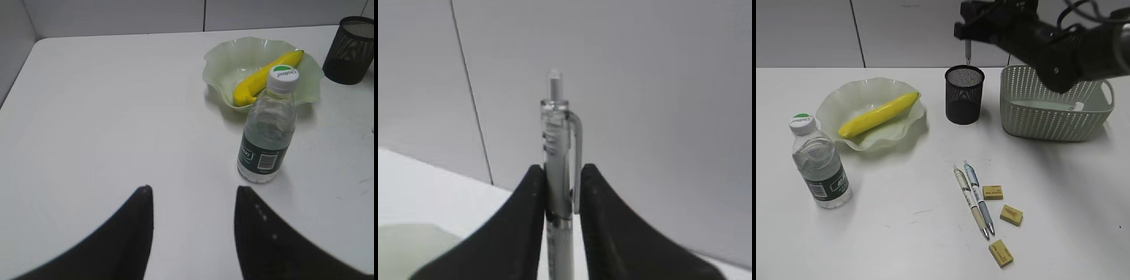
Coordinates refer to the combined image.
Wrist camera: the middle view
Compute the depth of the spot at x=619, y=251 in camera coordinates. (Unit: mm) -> About 64 mm.
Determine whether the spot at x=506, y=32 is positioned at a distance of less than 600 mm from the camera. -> Yes.
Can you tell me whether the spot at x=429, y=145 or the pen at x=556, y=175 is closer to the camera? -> The pen at x=556, y=175.
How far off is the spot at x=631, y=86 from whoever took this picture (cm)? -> About 26.1 cm.
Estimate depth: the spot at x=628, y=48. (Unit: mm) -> About 245 mm.
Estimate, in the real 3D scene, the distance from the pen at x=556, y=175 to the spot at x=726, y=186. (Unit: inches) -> About 8.5 in.
